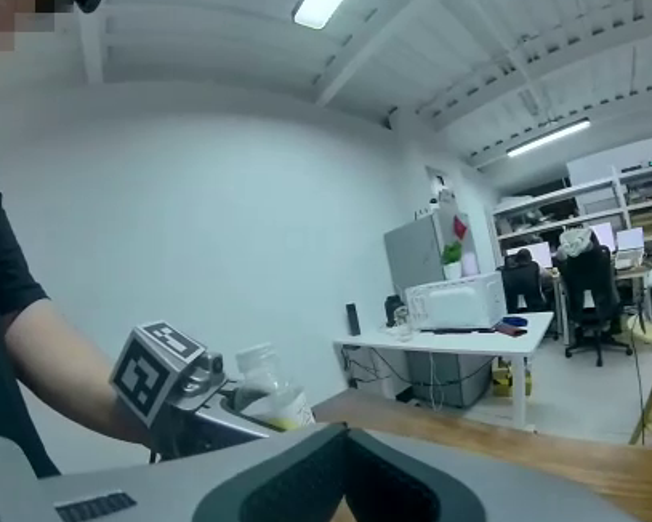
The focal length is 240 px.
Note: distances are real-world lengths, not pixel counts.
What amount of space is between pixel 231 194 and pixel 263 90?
3.264ft

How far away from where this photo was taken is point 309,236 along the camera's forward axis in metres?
1.678

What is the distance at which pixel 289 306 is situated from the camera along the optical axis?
4.852 ft

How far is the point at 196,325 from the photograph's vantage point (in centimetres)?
118.6

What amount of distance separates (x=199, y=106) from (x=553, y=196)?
13.978ft

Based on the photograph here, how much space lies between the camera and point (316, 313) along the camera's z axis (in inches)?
61.42

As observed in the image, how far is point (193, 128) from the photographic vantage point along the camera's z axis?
56.27 inches

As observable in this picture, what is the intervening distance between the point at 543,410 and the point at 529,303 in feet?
4.927

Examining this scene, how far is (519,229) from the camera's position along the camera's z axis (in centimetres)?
308.4

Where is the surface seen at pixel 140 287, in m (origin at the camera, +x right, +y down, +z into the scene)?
(-0.954, 0.100, 1.093)

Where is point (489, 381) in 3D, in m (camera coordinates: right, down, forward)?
(1.362, 0.967, 1.580)

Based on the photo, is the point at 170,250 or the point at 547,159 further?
the point at 547,159

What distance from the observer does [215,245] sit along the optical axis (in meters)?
1.348

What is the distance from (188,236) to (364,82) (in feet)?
6.688

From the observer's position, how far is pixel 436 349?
92.0 cm

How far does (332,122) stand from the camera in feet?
6.770

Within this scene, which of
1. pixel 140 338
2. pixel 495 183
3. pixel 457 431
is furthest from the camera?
pixel 495 183

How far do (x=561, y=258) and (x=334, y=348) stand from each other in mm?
2057

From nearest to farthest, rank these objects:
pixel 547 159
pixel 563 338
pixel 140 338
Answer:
pixel 140 338 → pixel 563 338 → pixel 547 159

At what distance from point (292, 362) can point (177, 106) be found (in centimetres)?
183.0

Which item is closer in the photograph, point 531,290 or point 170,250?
point 170,250

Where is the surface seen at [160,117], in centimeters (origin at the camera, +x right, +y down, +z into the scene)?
(-104.3, -94.1, 133.4)

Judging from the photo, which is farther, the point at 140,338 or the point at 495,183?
the point at 495,183
